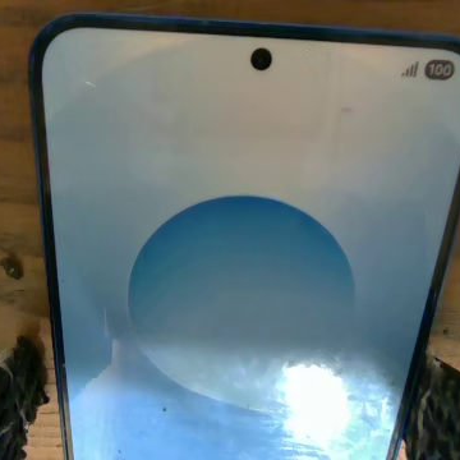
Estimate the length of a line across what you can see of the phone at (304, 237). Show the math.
Real size: about 8.0 cm
Edges: (45, 237), (452, 237)
Size in the image = 452 - 45 = 407 px
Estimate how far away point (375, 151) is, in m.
0.074
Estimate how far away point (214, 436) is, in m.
0.094
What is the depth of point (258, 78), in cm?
7.0
